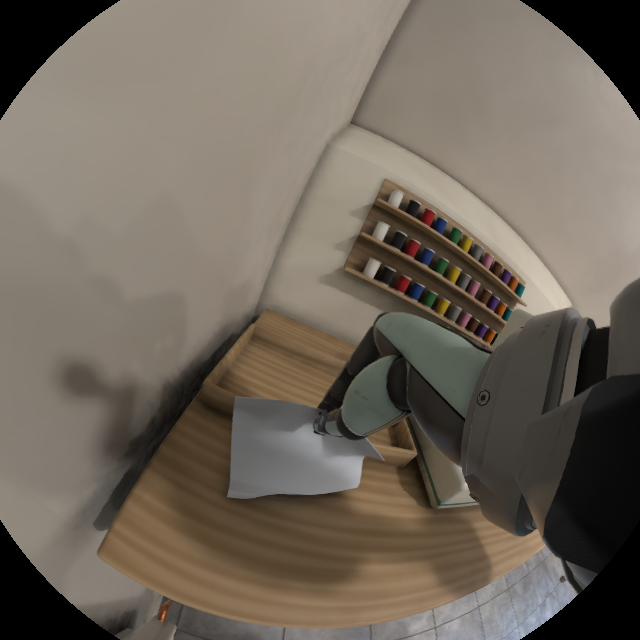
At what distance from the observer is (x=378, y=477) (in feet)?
0.80

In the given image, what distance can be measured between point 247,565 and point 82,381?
0.18 meters

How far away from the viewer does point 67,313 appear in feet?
0.21

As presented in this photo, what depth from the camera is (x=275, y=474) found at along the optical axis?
16.5cm

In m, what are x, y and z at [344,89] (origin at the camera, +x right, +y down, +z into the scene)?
(0.051, -0.479, 0.296)

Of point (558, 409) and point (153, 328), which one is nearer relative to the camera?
point (558, 409)

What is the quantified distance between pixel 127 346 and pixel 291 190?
397 millimetres

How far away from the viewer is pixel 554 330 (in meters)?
0.03

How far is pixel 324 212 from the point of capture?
51.7 cm

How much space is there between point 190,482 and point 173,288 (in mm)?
180

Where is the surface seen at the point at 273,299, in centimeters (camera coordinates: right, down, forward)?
(-12.4, -5.5, 59.8)

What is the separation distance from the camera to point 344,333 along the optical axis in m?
0.62

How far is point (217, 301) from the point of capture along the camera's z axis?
0.975 feet

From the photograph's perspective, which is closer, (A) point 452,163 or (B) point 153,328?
(B) point 153,328

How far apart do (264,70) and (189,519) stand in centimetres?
37.7

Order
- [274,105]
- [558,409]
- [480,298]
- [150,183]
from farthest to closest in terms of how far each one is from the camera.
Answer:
[480,298] → [274,105] → [150,183] → [558,409]

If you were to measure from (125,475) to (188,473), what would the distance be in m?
0.09

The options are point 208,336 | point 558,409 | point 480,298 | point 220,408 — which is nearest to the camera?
point 558,409

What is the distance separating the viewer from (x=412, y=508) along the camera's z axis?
0.669 ft

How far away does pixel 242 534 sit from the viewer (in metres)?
0.12

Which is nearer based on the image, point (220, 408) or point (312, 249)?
point (220, 408)

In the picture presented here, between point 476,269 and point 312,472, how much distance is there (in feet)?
2.12

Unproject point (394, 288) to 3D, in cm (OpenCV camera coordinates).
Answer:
(18.8, -7.9, 54.9)
